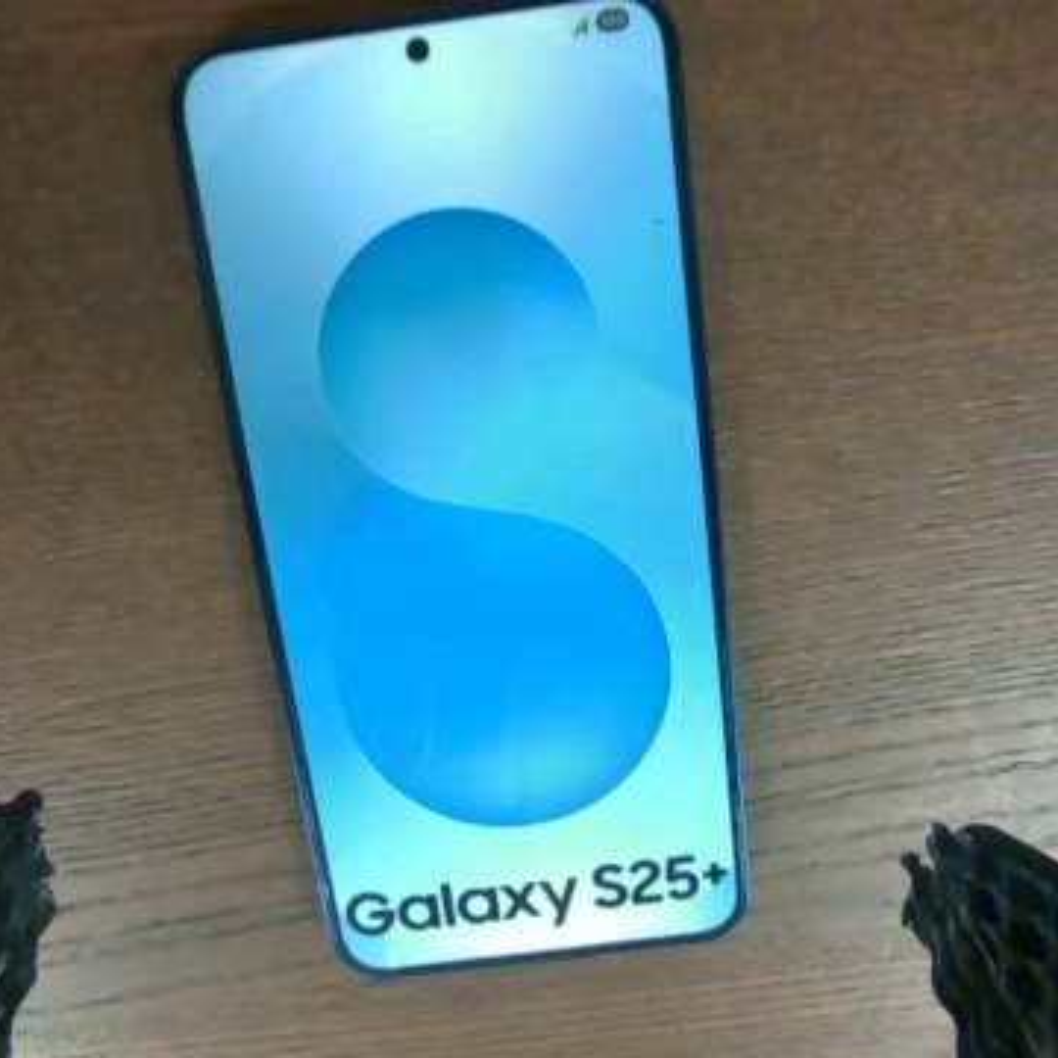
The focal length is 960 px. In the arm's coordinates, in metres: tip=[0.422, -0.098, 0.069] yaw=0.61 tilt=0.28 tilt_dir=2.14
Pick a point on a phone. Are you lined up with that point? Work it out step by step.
Phone: at (436, 166)
Where the gripper would land: (491, 658)
Gap right in the picture ≈ -0.010 m
Gap up in the picture ≈ 0.079 m
Picture right, in the arm's axes = (cos(yaw), sin(yaw)) = (cos(0.61), sin(0.61)) = (0.820, 0.573)
Picture up, in the arm's axes = (-sin(yaw), cos(yaw)) = (-0.573, 0.820)
Move = gap right × picture right + gap up × picture up = -0.010 × (0.820, 0.573) + 0.079 × (-0.573, 0.820) = (-0.053, 0.059) m
Target = tip + move = (0.422, -0.098) + (-0.053, 0.059) = (0.369, -0.039) m
Length of the move = √((-0.053)² + 0.059²) = 0.079 m
Lined up (within 0.02 m)? 0.079 ≥ 0.02, so no
